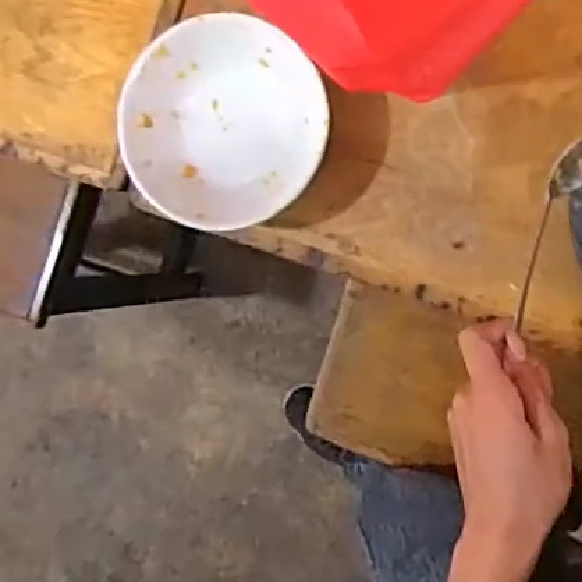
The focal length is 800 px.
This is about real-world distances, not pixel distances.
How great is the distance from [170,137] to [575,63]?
31.3 cm

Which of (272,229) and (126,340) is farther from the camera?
(126,340)

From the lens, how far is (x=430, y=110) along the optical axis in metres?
0.600

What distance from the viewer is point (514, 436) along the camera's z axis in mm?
461

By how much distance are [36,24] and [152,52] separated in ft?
0.491

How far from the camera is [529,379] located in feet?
1.561

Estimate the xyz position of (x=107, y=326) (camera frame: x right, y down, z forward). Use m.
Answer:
(-0.310, 0.058, 1.441)

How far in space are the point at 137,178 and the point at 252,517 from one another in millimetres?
945

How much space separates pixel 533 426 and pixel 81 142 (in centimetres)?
42.6

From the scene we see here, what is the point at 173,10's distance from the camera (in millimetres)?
647

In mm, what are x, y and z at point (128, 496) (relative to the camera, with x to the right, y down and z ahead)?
(-273, 352, 1456)

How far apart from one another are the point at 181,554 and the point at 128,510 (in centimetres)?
12.0

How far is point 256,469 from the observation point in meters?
1.419

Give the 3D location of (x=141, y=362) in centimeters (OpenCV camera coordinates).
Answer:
(-25.3, 12.1, 143.9)

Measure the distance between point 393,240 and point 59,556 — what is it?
1104 millimetres

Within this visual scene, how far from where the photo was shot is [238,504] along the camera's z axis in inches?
56.18

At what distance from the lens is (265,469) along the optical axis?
55.76 inches

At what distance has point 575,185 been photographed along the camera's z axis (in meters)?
0.527

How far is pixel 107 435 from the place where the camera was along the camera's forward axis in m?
1.457

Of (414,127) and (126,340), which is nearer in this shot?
(414,127)
